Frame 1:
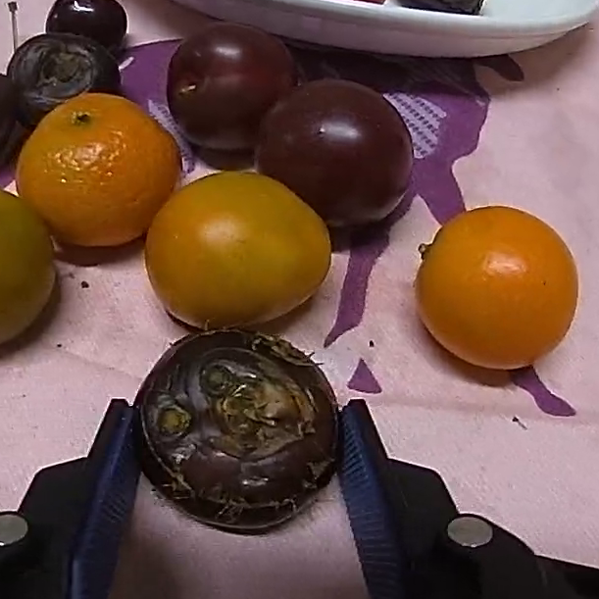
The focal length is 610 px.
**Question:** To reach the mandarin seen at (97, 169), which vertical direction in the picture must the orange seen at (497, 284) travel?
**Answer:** up

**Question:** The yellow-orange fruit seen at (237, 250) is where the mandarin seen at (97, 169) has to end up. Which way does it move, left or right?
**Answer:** right

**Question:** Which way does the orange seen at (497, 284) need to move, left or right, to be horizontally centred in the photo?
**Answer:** left

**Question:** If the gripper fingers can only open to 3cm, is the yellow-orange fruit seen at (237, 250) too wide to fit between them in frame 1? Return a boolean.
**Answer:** true

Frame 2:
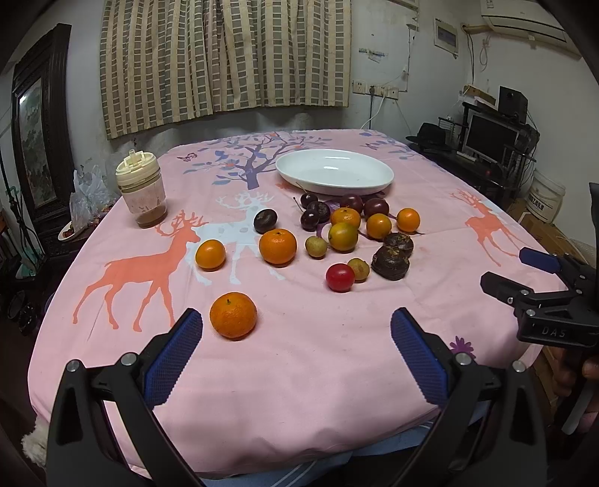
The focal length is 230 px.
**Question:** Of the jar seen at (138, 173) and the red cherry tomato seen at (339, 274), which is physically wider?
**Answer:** the jar

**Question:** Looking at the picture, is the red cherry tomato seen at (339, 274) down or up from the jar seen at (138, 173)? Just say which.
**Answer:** down

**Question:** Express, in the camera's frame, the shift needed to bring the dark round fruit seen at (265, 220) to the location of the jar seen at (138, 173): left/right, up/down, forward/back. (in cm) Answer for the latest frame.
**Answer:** 20.6cm left, 8.0cm up and 3.3cm back

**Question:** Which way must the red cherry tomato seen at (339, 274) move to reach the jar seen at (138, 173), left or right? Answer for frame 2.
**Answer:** left

